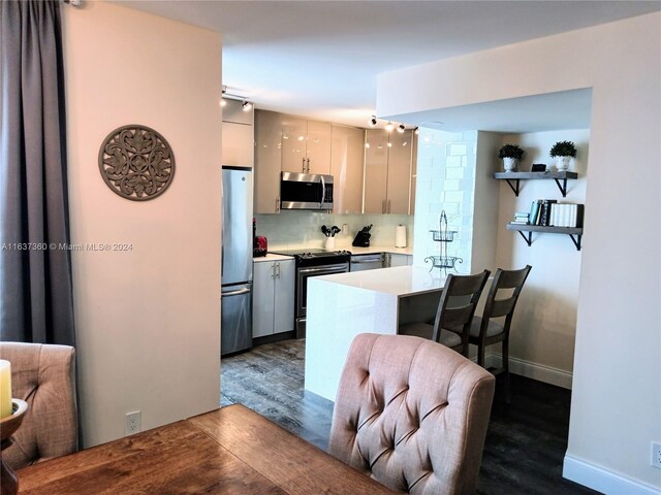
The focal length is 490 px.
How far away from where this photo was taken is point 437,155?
4.23m

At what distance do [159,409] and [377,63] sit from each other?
246 centimetres

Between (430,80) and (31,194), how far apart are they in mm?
2342

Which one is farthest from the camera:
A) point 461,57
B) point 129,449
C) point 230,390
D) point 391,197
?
point 391,197

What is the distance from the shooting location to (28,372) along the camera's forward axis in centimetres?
150

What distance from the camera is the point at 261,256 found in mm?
5012

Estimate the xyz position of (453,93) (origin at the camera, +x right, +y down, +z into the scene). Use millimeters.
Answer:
(759, -949, 3025)

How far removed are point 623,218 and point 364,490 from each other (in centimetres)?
191

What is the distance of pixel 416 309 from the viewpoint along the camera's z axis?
384cm

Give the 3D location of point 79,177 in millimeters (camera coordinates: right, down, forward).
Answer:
(-1187, -329, 2324)

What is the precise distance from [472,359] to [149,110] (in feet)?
10.3

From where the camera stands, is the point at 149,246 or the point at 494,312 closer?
the point at 149,246

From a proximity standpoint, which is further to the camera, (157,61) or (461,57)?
(461,57)

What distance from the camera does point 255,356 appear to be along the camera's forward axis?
15.0ft

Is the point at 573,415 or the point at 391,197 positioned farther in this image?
the point at 391,197

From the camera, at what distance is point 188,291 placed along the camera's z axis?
2744 millimetres

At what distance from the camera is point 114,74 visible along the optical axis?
7.82 feet

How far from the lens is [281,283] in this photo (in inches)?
196

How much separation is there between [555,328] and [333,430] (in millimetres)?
2997

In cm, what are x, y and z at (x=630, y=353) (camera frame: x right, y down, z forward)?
(144, 51, 236)

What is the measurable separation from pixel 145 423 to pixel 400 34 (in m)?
2.48

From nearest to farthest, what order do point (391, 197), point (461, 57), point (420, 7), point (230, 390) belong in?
1. point (420, 7)
2. point (461, 57)
3. point (230, 390)
4. point (391, 197)

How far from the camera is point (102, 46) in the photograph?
234 cm
